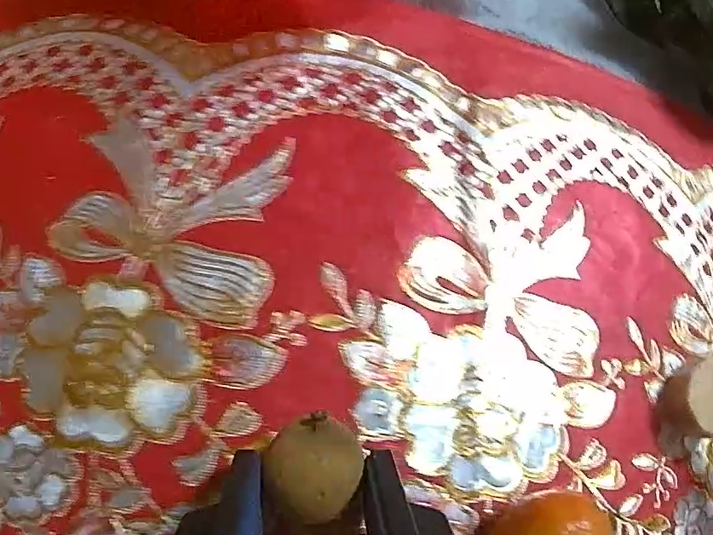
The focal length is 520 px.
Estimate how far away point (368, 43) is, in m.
0.18
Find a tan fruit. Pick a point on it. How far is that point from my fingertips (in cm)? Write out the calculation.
Where the fingertips would meet: pixel (312, 465), depth ≈ 13.1 cm
Tan fruit: pixel (315, 457), depth ≈ 11.1 cm
Forward = object depth - fingertip depth = 11.1 - 13.1 = -2.0 cm
Right of the fingertips ≈ 0.1 cm
Down from the fingertips ≈ -0.7 cm
Total distance = √(forward² + right² + down²) = √((-2.0)² + 0.1² + (-0.7)²) = 2.1 cm
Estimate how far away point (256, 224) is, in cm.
15.3
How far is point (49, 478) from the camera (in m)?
0.12
